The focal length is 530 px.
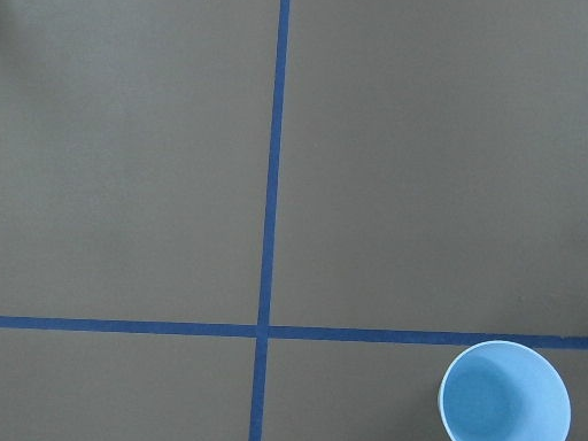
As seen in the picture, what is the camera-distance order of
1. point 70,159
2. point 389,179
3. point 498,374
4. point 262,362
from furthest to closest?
point 70,159
point 389,179
point 262,362
point 498,374

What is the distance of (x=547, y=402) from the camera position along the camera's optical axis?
35.3 cm

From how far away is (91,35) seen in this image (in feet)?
1.843

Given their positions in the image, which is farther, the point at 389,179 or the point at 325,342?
the point at 389,179

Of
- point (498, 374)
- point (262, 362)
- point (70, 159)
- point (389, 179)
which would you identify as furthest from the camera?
point (70, 159)

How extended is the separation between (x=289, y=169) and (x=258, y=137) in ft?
0.149

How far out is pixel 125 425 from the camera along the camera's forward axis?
43.8 centimetres

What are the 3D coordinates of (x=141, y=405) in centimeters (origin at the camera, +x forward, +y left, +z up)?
(44.1, 12.6, -15.4)

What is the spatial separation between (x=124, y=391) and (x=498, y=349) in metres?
0.298

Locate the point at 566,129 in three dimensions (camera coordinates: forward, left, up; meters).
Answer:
(0.470, -0.239, 0.080)

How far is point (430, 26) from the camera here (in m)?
0.517

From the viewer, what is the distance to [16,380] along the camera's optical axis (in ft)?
1.508

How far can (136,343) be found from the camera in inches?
18.00

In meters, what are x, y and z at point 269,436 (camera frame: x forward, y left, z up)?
(0.422, 0.020, -0.171)

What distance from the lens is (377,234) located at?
46.1cm

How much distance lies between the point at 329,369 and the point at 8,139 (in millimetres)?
390

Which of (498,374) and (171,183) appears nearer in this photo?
(498,374)

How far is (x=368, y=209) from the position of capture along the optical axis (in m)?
0.469

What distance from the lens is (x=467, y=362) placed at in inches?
16.19

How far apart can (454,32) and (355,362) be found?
322 millimetres

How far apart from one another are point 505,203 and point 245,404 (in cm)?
27.5

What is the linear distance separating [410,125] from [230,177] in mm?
172

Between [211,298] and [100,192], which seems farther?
[100,192]
